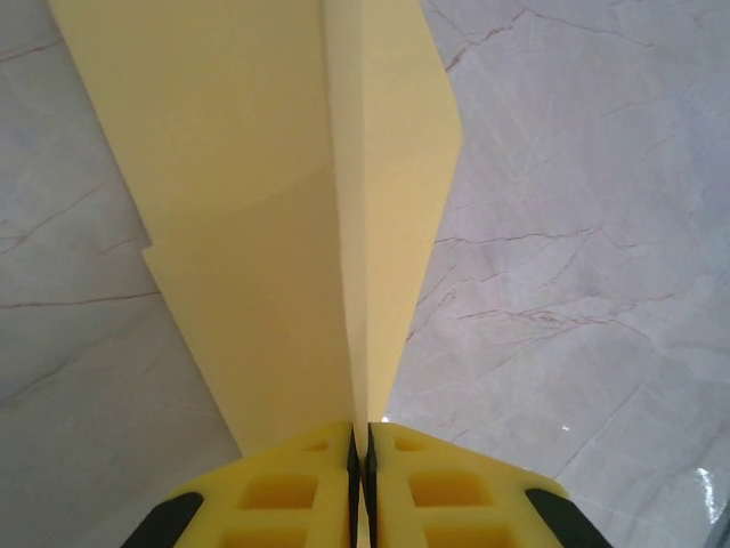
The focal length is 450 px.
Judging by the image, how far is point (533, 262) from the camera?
0.511 feet

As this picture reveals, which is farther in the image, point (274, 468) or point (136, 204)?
point (136, 204)

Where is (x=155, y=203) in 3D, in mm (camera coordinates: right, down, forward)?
(-42, -15, 93)

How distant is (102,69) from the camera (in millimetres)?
89

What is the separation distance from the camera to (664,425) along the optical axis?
7.73 inches

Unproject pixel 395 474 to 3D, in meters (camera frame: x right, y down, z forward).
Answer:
(0.005, 0.030, 0.067)

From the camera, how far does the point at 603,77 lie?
18.6 cm

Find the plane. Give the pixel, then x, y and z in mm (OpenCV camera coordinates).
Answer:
(286, 194), at (-17, -20, 109)

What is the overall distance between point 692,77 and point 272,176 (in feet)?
0.79

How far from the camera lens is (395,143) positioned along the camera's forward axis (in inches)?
5.02

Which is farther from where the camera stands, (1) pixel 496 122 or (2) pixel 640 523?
(2) pixel 640 523

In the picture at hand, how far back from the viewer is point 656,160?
0.672 feet

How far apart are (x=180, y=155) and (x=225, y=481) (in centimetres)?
6.6

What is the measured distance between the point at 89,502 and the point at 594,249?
17.9 cm

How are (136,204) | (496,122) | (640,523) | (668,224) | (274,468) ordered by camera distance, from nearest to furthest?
1. (274,468)
2. (136,204)
3. (496,122)
4. (640,523)
5. (668,224)

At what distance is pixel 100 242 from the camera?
88 mm

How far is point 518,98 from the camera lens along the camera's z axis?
0.16m

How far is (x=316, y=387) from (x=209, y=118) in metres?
0.07
